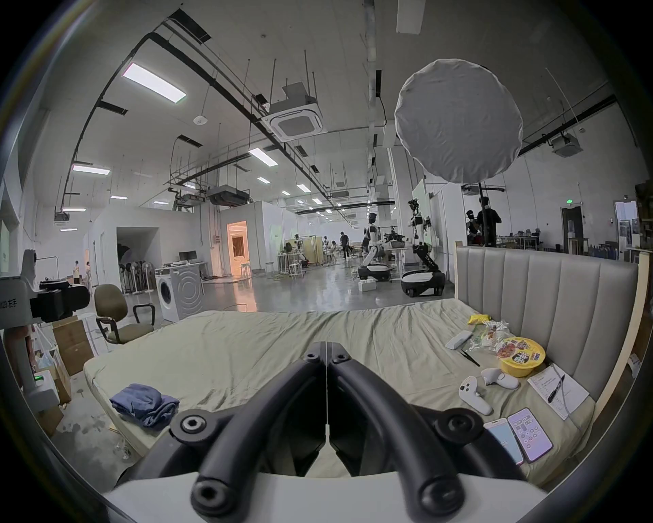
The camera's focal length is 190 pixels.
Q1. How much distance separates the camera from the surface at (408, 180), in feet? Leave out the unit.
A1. 18.2

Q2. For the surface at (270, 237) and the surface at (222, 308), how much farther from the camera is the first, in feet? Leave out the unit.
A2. 13.9

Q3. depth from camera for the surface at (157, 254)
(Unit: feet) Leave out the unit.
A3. 17.1

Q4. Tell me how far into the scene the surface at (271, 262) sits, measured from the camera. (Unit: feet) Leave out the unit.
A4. 24.3

